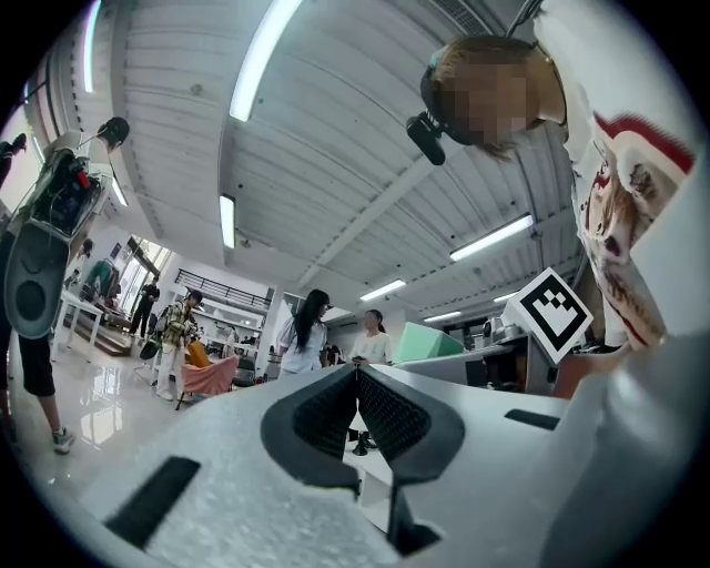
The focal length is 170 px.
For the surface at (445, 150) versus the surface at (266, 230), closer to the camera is the surface at (445, 150).
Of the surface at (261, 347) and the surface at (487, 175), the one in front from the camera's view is the surface at (487, 175).
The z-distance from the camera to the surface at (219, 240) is 287 centimeters.
